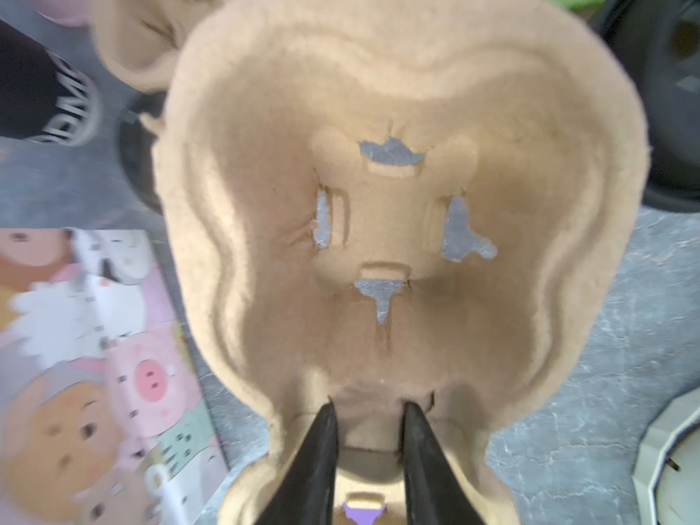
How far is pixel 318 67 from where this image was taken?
6.0 centimetres

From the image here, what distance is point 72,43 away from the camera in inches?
10.29

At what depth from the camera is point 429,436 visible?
0.077 meters

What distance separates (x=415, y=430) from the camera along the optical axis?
0.080 metres

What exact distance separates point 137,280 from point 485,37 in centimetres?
27.3

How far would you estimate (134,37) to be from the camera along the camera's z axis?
205 millimetres

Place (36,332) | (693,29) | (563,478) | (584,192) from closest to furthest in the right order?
(584,192)
(693,29)
(36,332)
(563,478)

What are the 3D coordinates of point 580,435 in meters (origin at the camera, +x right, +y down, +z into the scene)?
(0.173, 0.122, 0.214)

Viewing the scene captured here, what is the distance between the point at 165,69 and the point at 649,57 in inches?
9.69

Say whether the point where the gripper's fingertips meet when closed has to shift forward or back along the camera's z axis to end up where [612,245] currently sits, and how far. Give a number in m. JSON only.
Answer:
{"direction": "back", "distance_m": 0.035}

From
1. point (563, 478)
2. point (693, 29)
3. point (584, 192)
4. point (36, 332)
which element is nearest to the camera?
point (584, 192)

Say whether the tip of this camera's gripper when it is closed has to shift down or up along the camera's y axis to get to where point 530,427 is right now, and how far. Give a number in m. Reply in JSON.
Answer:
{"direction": "down", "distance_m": 0.070}

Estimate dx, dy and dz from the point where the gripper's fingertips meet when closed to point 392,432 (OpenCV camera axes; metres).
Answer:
(0.008, 0.002, -0.003)

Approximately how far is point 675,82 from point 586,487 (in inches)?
10.25

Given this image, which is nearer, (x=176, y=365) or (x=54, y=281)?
(x=54, y=281)

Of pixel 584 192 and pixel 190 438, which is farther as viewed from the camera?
pixel 190 438

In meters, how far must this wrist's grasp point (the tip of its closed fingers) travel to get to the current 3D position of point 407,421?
0.015

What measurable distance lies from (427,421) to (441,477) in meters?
0.021

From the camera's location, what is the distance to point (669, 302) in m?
0.195

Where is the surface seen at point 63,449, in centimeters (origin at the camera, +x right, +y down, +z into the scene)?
(-15.0, 9.2, 16.9)

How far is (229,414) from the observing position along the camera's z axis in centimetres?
26.5

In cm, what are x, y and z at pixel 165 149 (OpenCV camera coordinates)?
(-3.7, -2.1, 6.1)

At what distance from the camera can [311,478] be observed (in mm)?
63

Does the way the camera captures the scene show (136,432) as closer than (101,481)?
No

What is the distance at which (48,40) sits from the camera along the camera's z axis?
0.265 metres

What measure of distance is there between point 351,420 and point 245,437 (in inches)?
8.40

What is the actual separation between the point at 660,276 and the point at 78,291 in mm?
391
